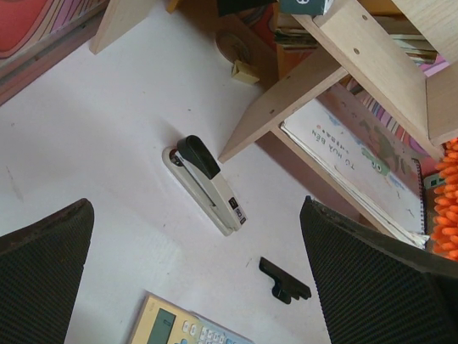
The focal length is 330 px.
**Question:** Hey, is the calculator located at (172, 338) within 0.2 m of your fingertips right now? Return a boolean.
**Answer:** False

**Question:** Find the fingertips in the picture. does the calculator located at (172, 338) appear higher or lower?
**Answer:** Lower

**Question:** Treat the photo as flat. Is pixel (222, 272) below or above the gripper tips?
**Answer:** Below

